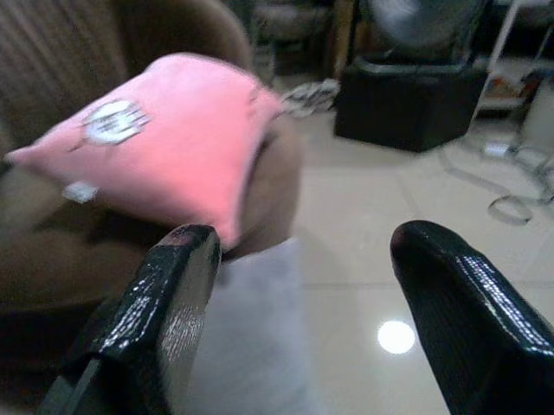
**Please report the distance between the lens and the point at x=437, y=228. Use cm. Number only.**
8.9

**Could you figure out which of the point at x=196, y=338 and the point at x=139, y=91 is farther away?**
point at x=139, y=91

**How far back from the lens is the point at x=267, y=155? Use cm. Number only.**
71.0

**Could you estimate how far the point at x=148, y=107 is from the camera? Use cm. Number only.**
47.9

